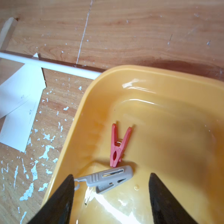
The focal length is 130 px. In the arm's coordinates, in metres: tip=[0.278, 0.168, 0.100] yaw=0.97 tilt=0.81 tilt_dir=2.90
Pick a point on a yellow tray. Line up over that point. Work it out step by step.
Yellow tray: pixel (131, 72)
Spot straight below the gripper: (134, 166)
Error right in the image ≈ 0.012 m (measured parallel to the ground, though from here the point appears left of the landing spot)
Error up in the image ≈ 0.097 m
Image right, in the arm's axes = (cos(yaw), sin(yaw)) = (cos(0.97), sin(0.97)) = (0.565, 0.825)
Image up, in the arm's axes = (-sin(yaw), cos(yaw)) = (-0.825, 0.565)
Move = error right · image right + error up · image up = 0.012 · (0.565, 0.825) + 0.097 · (-0.825, 0.565) = (-0.073, 0.065) m
Target = tip + move = (0.278, 0.168) + (-0.073, 0.065) = (0.205, 0.233) m
Distance to move = √((-0.073)² + 0.065²) = 0.098 m
Lined up before moving (within 0.02 m)? 0.098 ≥ 0.02, so no
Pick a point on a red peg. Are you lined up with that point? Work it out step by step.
Red peg: pixel (118, 145)
Spot straight below the gripper: (134, 166)
Error right in the image ≈ -0.021 m
Error up in the image ≈ 0.026 m
Image right, in the arm's axes = (cos(yaw), sin(yaw)) = (cos(0.97), sin(0.97)) = (0.565, 0.825)
Image up, in the arm's axes = (-sin(yaw), cos(yaw)) = (-0.825, 0.565)
Move = error right · image right + error up · image up = -0.021 · (0.565, 0.825) + 0.026 · (-0.825, 0.565) = (-0.033, -0.003) m
Target = tip + move = (0.278, 0.168) + (-0.033, -0.003) = (0.245, 0.165) m
Distance to move = √((-0.033)² + (-0.003)²) = 0.033 m
Lined up (within 0.02 m)? 0.033 ≥ 0.02, so no
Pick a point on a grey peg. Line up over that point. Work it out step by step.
Grey peg: pixel (107, 178)
Spot straight below the gripper: (134, 166)
Error right in the image ≈ -0.028 m
Error up in the image ≈ -0.011 m
Image right, in the arm's axes = (cos(yaw), sin(yaw)) = (cos(0.97), sin(0.97)) = (0.565, 0.825)
Image up, in the arm's axes = (-sin(yaw), cos(yaw)) = (-0.825, 0.565)
Move = error right · image right + error up · image up = -0.028 · (0.565, 0.825) + (-0.011) · (-0.825, 0.565) = (-0.007, -0.029) m
Target = tip + move = (0.278, 0.168) + (-0.007, -0.029) = (0.271, 0.139) m
Distance to move = √((-0.007)² + (-0.029)²) = 0.030 m
Lined up before moving (within 0.02 m)? 0.030 ≥ 0.02, so no
